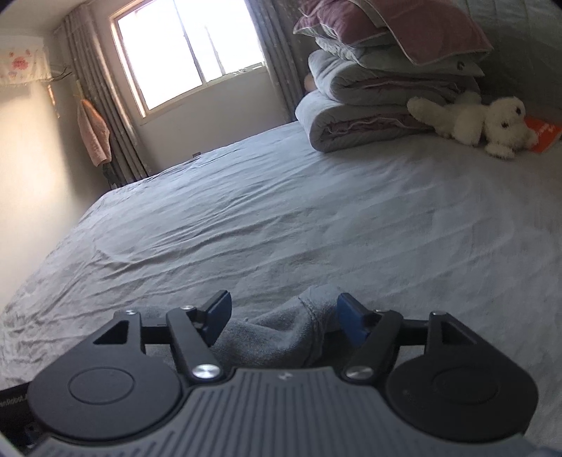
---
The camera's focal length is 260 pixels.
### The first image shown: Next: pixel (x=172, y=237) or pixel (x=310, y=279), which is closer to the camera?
Pixel (x=310, y=279).

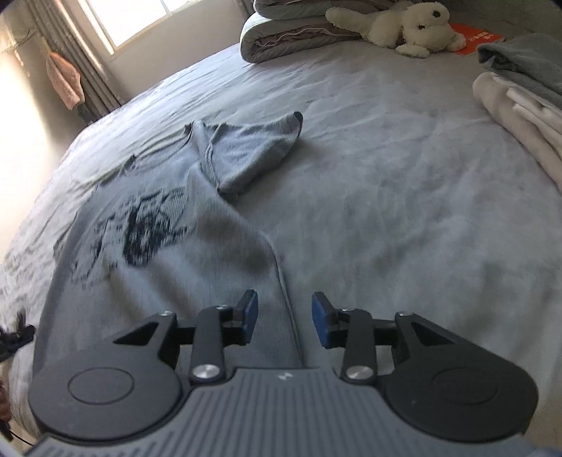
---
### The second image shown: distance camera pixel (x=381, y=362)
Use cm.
12.3 cm.

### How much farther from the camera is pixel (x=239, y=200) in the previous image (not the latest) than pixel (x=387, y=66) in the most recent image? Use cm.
20.8 cm.

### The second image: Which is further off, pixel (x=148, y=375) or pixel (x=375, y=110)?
Pixel (x=375, y=110).

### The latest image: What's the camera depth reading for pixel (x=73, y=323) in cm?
24.4 cm.

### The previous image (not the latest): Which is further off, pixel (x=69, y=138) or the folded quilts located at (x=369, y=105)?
Pixel (x=69, y=138).

